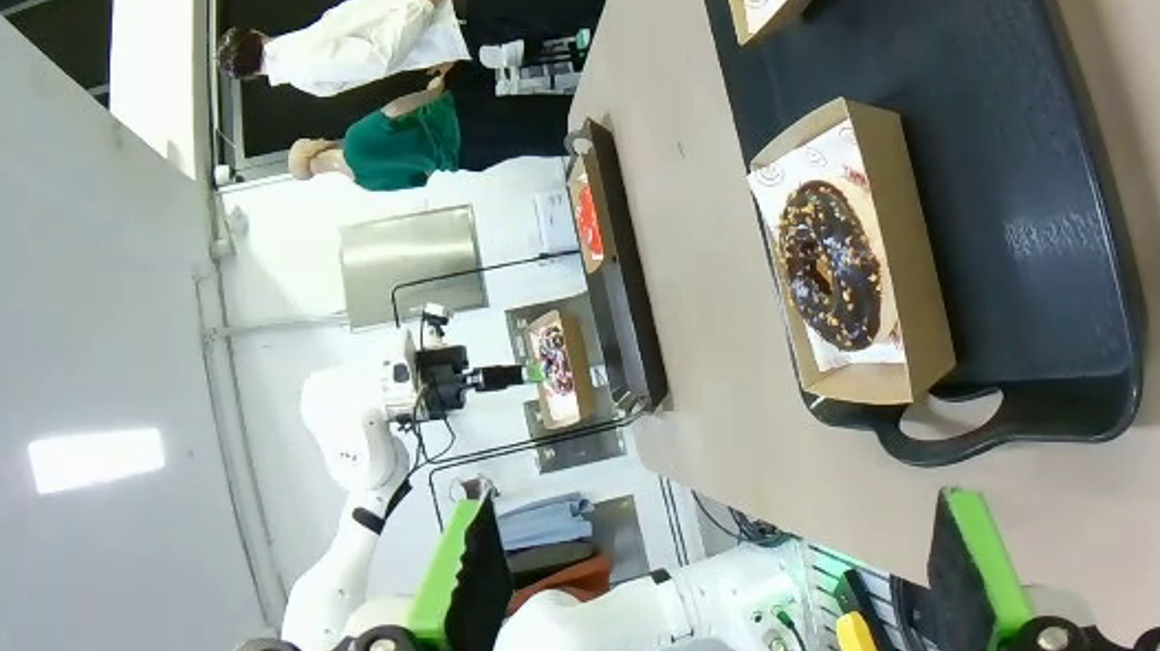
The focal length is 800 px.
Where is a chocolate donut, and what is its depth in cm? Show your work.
Location: (833, 267)
Edge pixels: (801, 185), (860, 348)
Size in pixels = √((860 - 801)² + (348 - 185)²) = 173 px
Physical size ≈ 9.2 cm
Depth = focal length · physical size / size in pixels = 800 · 9.2 / 173 = 42.5 cm
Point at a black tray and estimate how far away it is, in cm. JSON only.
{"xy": [934, 29], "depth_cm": 33.5}
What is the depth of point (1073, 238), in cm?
28.1
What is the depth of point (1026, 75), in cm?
28.5
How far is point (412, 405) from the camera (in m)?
1.005
